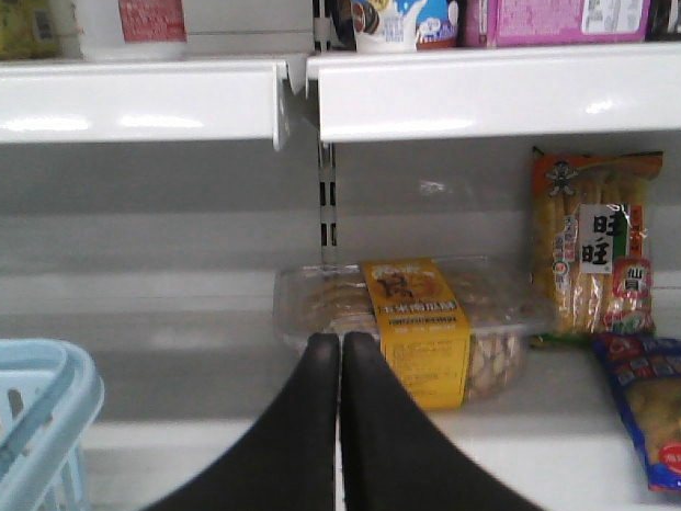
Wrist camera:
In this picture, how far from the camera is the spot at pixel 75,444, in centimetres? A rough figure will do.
27 centimetres
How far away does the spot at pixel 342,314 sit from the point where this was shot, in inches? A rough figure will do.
18 inches
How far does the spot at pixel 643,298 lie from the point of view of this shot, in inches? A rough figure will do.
22 inches
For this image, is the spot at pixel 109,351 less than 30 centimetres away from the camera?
no
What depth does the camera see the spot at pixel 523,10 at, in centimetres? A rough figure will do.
29 centimetres
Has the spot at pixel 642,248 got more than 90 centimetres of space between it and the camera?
no
